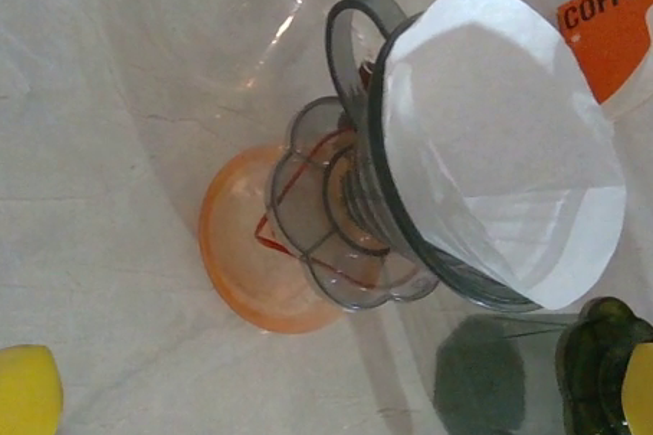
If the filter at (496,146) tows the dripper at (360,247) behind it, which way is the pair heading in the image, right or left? Right
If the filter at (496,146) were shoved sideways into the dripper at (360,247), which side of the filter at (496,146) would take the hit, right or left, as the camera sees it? Left
